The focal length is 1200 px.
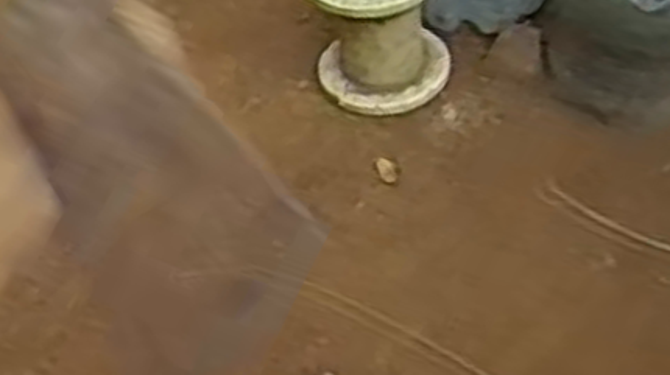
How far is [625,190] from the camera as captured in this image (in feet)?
6.146

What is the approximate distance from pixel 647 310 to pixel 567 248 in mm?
159

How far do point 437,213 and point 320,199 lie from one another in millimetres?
173

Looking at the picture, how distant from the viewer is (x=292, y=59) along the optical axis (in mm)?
1987

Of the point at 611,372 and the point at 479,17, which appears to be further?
the point at 479,17

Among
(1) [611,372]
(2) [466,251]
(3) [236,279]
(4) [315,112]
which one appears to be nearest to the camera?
(3) [236,279]

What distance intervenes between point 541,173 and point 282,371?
1.900 feet

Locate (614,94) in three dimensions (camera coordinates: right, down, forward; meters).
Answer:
(0.439, -0.147, 1.902)

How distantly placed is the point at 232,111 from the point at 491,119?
411 mm

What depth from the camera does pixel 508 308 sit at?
63.48 inches

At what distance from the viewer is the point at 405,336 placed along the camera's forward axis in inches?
62.03

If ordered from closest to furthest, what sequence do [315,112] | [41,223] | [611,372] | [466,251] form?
[41,223] < [611,372] < [466,251] < [315,112]

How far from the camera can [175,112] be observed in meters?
0.217

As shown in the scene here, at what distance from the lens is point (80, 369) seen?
150.7 centimetres

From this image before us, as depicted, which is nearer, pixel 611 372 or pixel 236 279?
pixel 236 279

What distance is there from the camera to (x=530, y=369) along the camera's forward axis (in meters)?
1.534

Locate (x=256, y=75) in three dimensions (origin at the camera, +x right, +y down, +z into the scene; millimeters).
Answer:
(-129, -184, 1958)

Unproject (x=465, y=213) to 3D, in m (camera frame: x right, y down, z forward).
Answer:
(0.189, 0.038, 1.755)

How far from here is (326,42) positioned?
203.6 cm

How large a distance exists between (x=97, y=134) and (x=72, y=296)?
1341mm

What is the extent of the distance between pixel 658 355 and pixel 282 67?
774 mm

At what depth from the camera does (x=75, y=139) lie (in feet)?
0.745

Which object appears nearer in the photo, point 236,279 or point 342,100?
point 236,279
